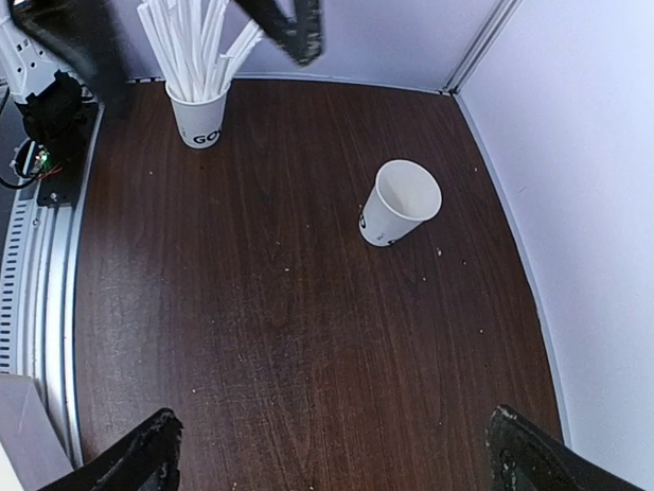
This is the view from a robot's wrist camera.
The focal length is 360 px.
1. What's the 3D distance the point at column 77, row 199 to the point at column 414, row 112, in centimetres?
61.1 cm
2. I need to know which of the point at column 414, row 112 and the point at column 77, row 199 is farther from the camera.
the point at column 414, row 112
3. Looking at this photo, what's the depth of the point at column 67, row 286, in centimetres?
38.3 cm
4. how far is it the point at column 112, row 294 to the point at column 589, row 205
(Unit: centimetres)
69.8 cm
